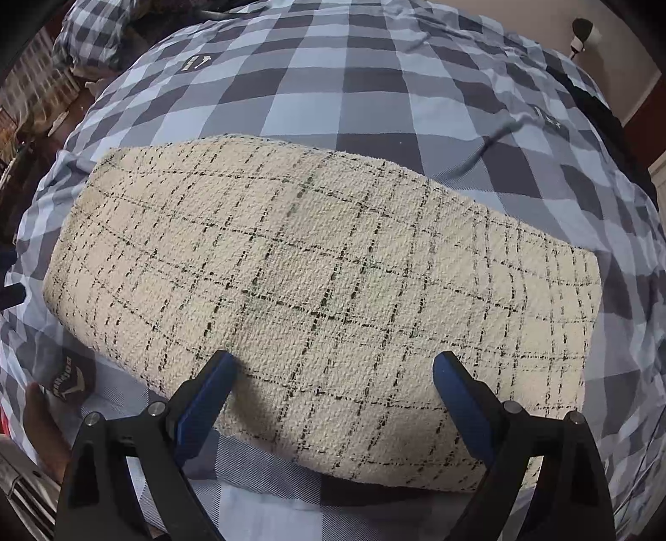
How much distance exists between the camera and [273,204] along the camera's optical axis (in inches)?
5.45

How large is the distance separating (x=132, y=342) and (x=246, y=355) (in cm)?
7.1

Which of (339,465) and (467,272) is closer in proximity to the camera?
(339,465)

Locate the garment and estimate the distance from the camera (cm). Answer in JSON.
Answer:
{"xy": [316, 270], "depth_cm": 12.7}

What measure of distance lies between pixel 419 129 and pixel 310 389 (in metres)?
0.23

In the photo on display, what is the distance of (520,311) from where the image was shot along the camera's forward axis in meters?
0.12

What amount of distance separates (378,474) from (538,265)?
0.17m

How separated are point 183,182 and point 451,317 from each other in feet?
0.61

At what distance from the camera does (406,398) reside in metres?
0.11

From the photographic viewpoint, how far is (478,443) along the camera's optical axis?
6.1 centimetres

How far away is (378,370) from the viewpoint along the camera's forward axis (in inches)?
4.36

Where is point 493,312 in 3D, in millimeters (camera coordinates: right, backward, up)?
(90, -124, -23)

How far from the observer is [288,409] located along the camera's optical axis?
103 millimetres

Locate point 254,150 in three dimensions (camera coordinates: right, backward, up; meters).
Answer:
(-0.053, -0.158, 0.082)

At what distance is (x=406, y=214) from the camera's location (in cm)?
14.5

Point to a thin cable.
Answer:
(481,150)

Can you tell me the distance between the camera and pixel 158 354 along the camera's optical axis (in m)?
0.11

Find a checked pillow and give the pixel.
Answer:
(93,28)
